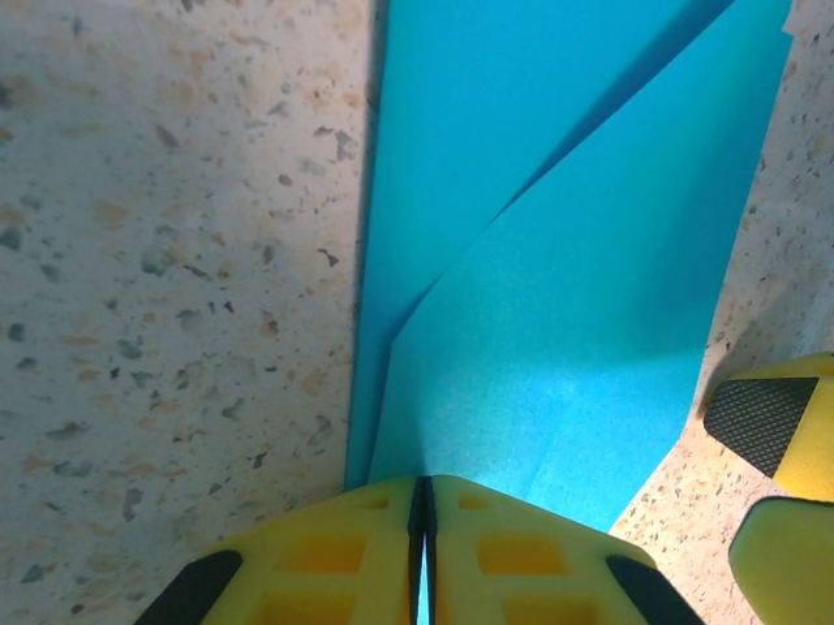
Query: Along the approach vector, what's the offset from the TCP to the paper near x=575, y=262 (mm)? Digits only.
Result: 21
Query: does the tool need to go right to center on the paper near x=575, y=262
Result: Yes.
Query: which way in the cam pic up or down so the jaws face the paper near x=575, y=262
Result: up
